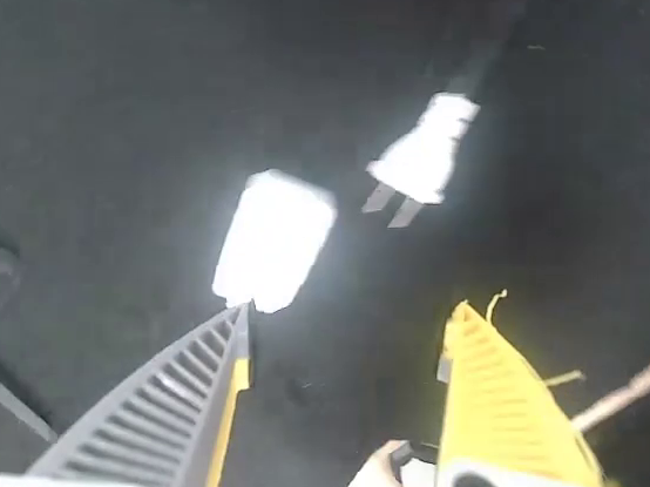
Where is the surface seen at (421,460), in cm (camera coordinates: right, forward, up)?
(4.6, 25.6, -10.2)

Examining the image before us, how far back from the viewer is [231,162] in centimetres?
20.8

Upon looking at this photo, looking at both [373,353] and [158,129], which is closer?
[158,129]

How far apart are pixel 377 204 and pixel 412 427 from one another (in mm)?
112

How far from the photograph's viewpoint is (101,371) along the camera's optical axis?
0.783 ft

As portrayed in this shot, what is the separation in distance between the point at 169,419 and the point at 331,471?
19.6 centimetres

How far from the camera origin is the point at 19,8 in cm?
18.6

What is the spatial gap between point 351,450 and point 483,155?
0.15 meters

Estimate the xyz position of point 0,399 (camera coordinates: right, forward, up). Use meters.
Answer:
(-0.149, 0.241, -0.072)

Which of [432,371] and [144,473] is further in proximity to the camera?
[432,371]

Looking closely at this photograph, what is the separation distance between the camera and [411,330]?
0.24m

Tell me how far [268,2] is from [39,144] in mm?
102

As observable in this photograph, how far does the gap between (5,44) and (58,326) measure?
0.12 meters

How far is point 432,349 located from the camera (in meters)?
0.24

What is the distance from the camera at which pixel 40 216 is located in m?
0.21

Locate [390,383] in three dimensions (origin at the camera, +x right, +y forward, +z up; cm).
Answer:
(3.0, 24.7, -6.4)

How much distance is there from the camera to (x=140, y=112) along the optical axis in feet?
0.66

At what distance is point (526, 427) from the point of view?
0.09 m

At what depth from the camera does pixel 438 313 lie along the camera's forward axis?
0.23 meters

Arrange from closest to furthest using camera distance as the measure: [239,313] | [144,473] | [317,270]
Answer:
[144,473] < [239,313] < [317,270]

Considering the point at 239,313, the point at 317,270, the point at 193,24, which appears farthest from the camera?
the point at 317,270

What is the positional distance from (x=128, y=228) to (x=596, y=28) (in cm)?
19.3

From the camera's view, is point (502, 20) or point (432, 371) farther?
point (432, 371)
